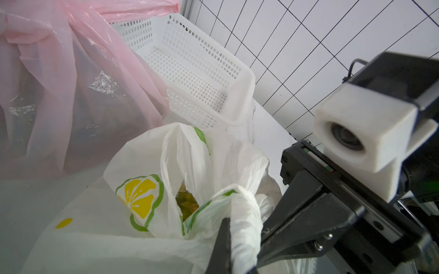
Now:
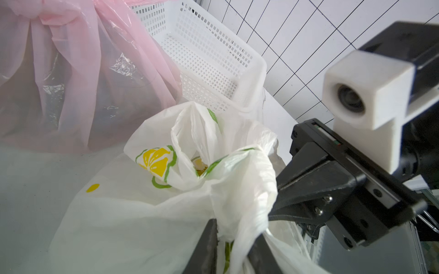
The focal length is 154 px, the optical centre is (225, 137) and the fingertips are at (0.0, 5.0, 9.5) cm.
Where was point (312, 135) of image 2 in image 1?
[303, 162]
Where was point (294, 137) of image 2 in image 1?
[284, 162]
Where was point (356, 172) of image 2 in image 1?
[354, 204]
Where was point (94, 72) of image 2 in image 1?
[69, 92]
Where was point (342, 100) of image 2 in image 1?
[336, 136]
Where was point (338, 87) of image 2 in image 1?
[331, 123]
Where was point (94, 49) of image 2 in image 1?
[68, 68]
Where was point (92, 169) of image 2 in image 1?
[67, 194]
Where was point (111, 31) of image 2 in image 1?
[89, 48]
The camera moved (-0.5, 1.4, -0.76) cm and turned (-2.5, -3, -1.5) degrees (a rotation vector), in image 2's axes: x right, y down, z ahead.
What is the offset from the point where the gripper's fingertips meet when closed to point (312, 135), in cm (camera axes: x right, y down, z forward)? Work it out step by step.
Match in image 1: (303, 162)
Lens distortion: small, but non-square pixels can throw off triangulation
Depth ≈ 14.7 cm
Right of the camera = (x − centre x) × depth ÷ focal length = (312 − 225) × 14.7 ÷ 154 = 8.3 cm
Down from the camera = (y − centre y) × depth ÷ focal length = (135 − 137) × 14.7 ÷ 154 = -0.2 cm
Offset = (right, down, depth) − fingertips = (8.3, -0.2, 14.7) − (0.0, 5.0, 9.5) = (8.3, -5.2, 5.2) cm
Between the fingers? no
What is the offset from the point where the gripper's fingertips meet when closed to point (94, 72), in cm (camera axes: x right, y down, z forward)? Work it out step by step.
Match in image 1: (69, 92)
Lens distortion: small, but non-square pixels can throw off triangulation
Depth ≈ 17.9 cm
Right of the camera ≈ -15.3 cm
Down from the camera ≈ -7.1 cm
Offset = (right, down, depth) − fingertips = (-15.3, -7.1, 17.9) − (0.0, 5.0, 9.5) = (-15.3, -12.1, 8.4) cm
Between the fingers? no
